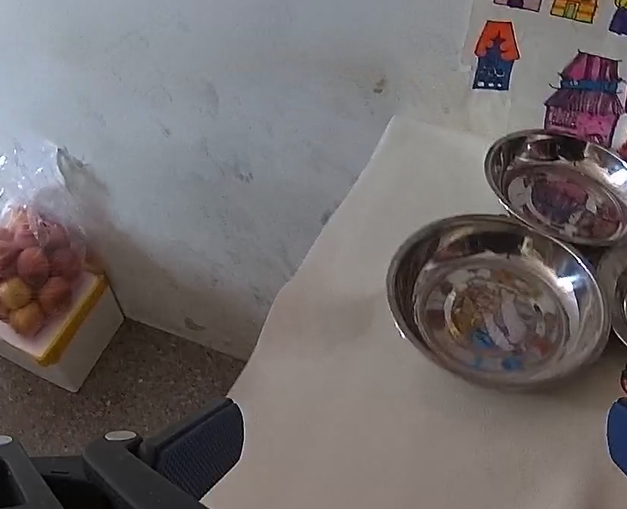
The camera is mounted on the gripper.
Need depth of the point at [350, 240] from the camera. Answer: Looks like 47.8 centimeters.
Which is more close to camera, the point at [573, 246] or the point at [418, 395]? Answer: I'd say the point at [418, 395].
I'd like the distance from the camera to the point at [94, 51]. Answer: The camera is 73.3 centimeters from the point at [94, 51].
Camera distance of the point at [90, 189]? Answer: The point at [90, 189] sits about 95.8 centimeters away.
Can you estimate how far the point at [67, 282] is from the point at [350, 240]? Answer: Roughly 76.2 centimeters in a straight line.
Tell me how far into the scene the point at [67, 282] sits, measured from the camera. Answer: The point at [67, 282] sits about 103.4 centimeters away.
